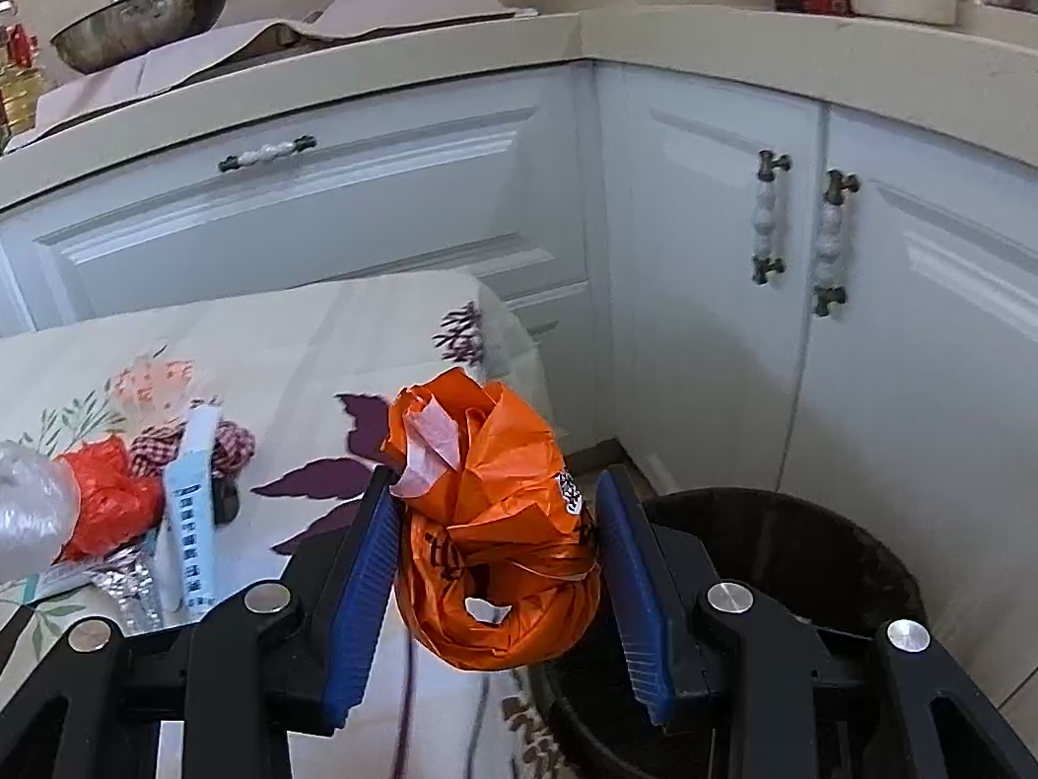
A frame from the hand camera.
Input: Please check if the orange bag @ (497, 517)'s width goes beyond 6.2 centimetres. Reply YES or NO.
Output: NO
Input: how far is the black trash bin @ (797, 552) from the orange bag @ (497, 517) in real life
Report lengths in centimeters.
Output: 44.2
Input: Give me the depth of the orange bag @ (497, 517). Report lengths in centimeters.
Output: 10.5
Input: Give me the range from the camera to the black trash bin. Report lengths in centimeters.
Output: 44.0
